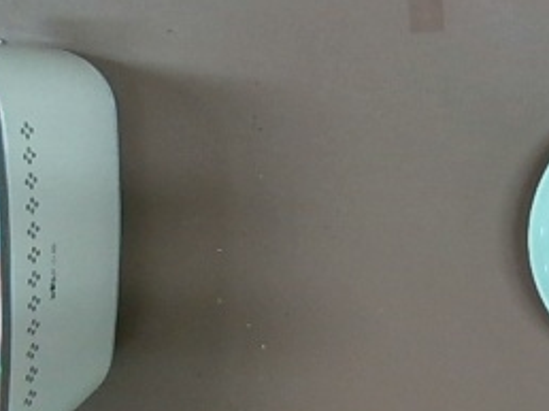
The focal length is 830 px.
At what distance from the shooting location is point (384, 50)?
1.855 feet

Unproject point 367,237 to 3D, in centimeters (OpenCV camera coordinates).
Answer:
(6.7, 2.3, 58.6)

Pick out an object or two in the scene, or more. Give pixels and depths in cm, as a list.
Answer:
- toaster [37, 269]: 47.1 cm

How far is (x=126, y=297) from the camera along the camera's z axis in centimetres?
62.0

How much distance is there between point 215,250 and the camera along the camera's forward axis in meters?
0.605

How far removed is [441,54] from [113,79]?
22.9 centimetres

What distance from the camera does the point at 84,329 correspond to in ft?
1.784

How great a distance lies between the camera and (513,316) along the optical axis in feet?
1.894

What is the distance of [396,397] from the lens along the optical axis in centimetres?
60.0

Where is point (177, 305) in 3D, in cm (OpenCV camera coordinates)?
(-6.7, 7.1, 61.5)

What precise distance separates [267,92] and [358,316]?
0.563ft

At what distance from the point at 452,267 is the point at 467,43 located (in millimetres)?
158

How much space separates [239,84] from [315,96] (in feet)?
0.177

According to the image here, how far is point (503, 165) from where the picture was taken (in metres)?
0.563

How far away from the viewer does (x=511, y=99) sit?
0.556 m

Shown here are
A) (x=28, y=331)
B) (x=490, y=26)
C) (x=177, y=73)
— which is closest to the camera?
(x=28, y=331)

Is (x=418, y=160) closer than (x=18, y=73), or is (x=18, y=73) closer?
(x=18, y=73)

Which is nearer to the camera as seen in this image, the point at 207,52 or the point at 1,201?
the point at 1,201
